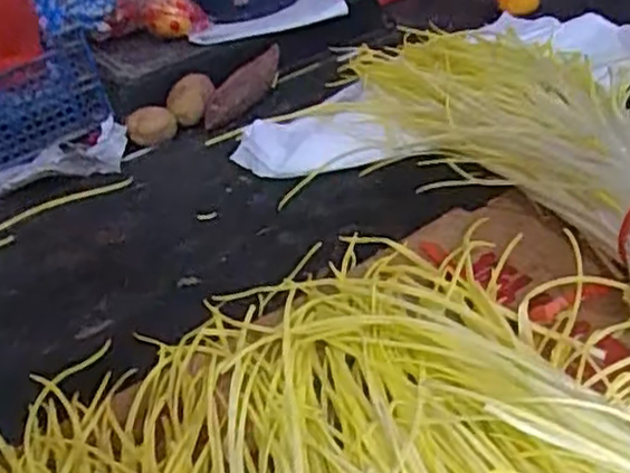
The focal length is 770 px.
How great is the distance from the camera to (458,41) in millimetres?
811

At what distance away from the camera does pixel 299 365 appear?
1.770 feet

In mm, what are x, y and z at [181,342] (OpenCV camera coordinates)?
(-100, 80, 594)

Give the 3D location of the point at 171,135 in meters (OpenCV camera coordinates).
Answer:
(-0.159, -0.112, 0.877)

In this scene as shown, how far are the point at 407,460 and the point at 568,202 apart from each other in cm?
24.0

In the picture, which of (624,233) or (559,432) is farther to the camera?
(624,233)

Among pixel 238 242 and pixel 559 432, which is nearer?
pixel 559 432

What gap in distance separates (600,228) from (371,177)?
0.844 ft

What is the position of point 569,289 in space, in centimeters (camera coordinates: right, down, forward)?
(16.9, 3.5, 50.5)

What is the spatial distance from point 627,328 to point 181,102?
59.5 cm

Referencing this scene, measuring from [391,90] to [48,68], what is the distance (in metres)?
0.383

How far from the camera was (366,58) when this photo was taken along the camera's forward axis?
87.3 cm

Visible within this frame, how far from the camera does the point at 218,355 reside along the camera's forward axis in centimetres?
56.6

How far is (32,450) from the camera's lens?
1.741 ft

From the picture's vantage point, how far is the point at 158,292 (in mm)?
677

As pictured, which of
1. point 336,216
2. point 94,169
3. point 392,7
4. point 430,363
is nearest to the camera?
point 430,363

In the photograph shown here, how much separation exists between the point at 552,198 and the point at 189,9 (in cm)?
56.0

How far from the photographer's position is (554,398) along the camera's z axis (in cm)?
43.2

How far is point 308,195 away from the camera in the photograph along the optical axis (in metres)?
0.754

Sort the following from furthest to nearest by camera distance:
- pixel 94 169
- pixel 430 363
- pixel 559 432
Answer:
1. pixel 94 169
2. pixel 430 363
3. pixel 559 432

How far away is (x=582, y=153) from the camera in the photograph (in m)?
0.554

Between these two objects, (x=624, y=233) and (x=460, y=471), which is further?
(x=624, y=233)

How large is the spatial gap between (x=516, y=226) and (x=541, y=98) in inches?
4.39
